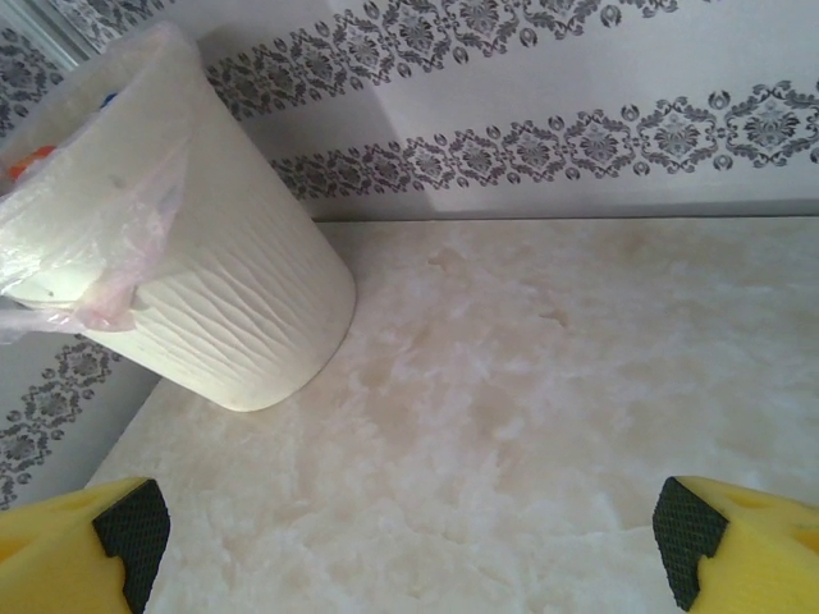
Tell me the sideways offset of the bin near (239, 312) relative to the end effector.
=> 141 mm to the left
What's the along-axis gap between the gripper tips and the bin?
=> 310 mm
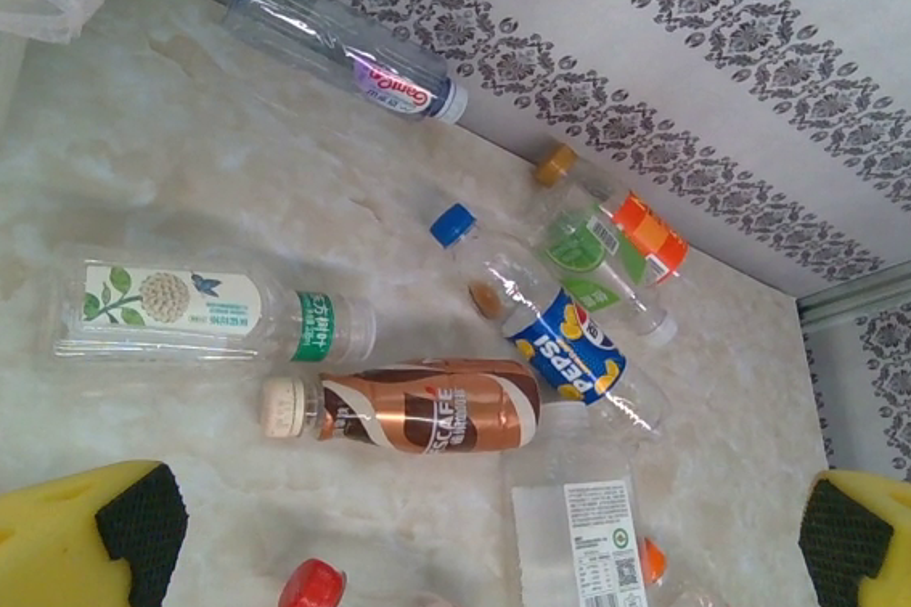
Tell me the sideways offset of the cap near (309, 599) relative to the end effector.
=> 85 mm to the left
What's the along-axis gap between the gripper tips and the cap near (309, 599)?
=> 128 mm
